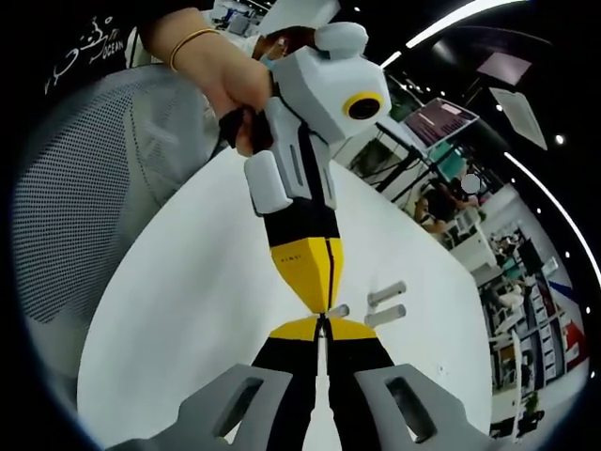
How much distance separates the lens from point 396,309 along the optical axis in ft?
0.783

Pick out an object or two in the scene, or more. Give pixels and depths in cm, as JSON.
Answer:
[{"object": "metal pins", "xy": [386, 316], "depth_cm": 24.9}]

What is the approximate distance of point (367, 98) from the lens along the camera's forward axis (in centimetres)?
10.3

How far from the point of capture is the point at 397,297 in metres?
0.350

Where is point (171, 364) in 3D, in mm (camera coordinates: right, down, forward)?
(-134, 127, 119)

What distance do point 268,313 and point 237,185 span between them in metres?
0.197

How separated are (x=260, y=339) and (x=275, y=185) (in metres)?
0.172

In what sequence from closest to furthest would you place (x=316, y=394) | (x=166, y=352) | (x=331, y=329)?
(x=331, y=329) < (x=166, y=352) < (x=316, y=394)

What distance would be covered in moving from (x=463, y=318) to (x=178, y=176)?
83.9 cm

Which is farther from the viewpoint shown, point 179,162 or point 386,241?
point 386,241

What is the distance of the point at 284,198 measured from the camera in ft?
0.308

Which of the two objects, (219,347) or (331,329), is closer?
(331,329)

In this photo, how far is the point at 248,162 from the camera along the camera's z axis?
94 millimetres

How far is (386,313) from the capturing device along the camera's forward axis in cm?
25.0

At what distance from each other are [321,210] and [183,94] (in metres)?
0.247

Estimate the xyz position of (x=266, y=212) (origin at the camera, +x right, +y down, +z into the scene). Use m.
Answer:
(-0.023, -0.008, 0.098)

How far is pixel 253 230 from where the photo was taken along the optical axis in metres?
0.264

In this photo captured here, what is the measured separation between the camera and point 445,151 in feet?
4.573
